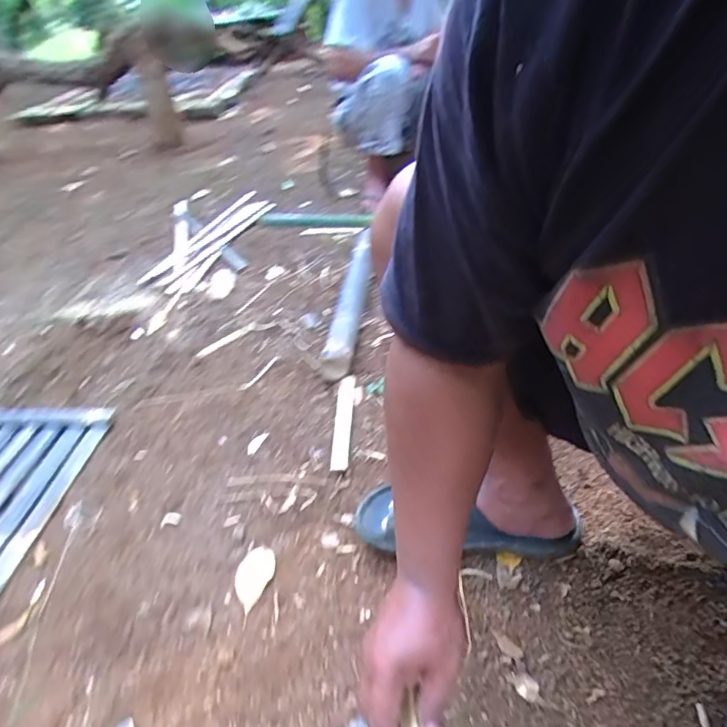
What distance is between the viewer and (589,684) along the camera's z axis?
0.536 m

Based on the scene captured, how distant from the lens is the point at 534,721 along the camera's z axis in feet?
1.705

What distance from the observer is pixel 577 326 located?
0.221 metres

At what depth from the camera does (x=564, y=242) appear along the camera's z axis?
20.1cm

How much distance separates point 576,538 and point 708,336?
1.715 feet

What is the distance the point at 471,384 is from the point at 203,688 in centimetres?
48.2

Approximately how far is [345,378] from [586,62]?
844 mm

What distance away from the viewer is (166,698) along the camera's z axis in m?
0.571

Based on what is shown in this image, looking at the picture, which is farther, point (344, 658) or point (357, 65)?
point (357, 65)

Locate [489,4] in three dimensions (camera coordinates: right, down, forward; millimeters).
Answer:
(44, -127, 179)

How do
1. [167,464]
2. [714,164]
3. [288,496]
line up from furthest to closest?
[167,464] → [288,496] → [714,164]

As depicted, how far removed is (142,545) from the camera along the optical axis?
73.2 centimetres

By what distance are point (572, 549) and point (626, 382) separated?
491mm

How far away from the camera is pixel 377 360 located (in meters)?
1.051

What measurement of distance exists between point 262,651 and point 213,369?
0.610 meters

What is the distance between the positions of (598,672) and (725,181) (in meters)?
0.567

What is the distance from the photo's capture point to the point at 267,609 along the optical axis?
0.646 m

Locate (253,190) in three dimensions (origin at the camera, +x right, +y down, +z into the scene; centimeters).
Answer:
(-42.7, -67.1, 196.4)

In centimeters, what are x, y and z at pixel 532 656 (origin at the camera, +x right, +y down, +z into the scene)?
(18.9, 32.8, 56.7)

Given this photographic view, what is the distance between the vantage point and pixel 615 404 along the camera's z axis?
235 mm

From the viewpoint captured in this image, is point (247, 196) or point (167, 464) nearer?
point (167, 464)

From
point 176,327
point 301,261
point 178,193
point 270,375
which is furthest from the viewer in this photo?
point 178,193

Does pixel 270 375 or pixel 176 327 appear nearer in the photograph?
pixel 270 375
